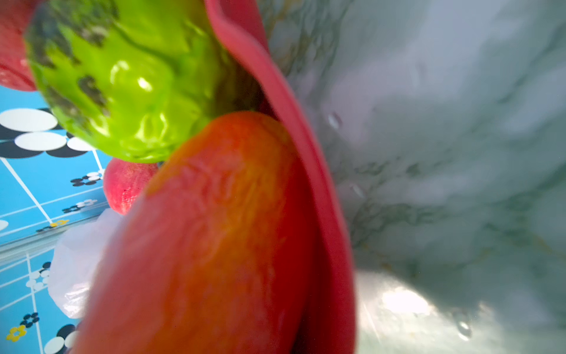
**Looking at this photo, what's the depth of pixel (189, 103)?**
6.2 cm

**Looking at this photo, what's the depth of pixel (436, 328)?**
7.4 cm

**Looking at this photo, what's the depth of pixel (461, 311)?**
6.7 cm

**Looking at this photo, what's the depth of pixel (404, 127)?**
6.4 cm

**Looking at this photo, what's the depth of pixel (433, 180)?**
6.3 cm

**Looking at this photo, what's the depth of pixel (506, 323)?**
5.9 cm

